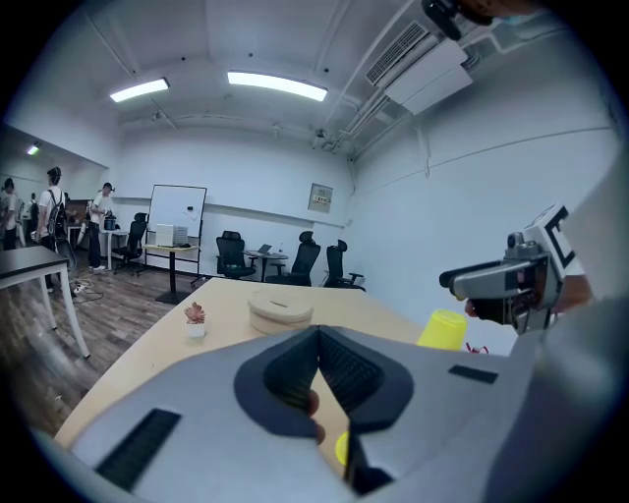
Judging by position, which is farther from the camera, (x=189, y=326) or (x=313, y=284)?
(x=313, y=284)

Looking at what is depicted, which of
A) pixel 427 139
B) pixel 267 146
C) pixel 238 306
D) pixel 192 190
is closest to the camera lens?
pixel 238 306

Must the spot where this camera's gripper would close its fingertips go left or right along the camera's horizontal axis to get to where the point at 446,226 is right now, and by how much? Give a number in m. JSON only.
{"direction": "right", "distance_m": 1.288}

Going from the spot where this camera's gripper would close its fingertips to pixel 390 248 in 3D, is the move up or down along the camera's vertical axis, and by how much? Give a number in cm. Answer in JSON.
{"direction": "up", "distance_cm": 12.3}

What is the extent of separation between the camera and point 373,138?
2.10 meters

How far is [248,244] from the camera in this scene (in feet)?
8.79

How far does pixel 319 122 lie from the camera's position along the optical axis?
83.26 inches

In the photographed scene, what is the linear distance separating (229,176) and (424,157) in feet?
10.04

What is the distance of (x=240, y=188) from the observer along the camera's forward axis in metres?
2.44

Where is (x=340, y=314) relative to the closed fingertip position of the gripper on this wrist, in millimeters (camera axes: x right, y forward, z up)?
(104, 500, -215)

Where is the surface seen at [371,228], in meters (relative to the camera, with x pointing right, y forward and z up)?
(0.935, 2.309, 0.404)

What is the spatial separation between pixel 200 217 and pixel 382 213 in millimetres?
2992

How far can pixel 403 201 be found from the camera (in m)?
1.72

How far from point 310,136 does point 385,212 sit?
2093mm

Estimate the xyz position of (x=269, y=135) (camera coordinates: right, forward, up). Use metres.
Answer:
(-0.890, 2.424, 2.353)

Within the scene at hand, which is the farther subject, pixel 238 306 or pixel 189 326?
pixel 238 306

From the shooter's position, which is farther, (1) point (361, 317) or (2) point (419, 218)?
(2) point (419, 218)

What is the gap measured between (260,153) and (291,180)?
80.2 cm

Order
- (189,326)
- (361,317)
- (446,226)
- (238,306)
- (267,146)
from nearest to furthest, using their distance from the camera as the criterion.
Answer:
1. (189,326)
2. (238,306)
3. (361,317)
4. (446,226)
5. (267,146)

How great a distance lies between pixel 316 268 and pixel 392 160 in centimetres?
237.7

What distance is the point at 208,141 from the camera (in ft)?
6.94

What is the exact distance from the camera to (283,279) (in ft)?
6.61

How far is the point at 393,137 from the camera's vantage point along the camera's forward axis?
1844 millimetres

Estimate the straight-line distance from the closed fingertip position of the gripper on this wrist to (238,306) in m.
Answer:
0.54

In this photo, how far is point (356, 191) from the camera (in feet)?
9.42

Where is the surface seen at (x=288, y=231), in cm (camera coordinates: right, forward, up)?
(-51.3, 286.2, 42.9)

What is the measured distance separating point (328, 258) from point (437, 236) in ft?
4.52
